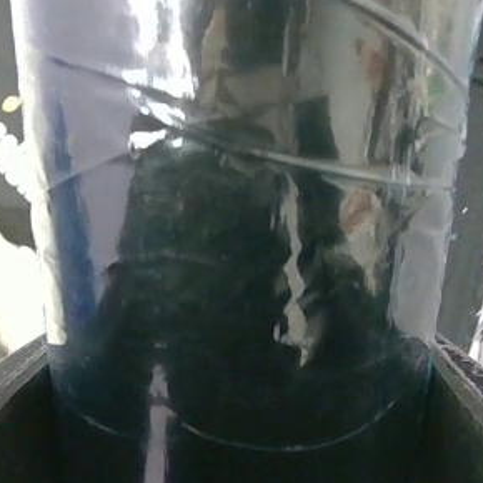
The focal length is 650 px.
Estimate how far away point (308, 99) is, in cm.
7.5
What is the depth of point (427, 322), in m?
0.104
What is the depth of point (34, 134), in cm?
8.6
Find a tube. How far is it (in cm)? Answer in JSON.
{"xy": [245, 24], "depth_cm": 7.0}
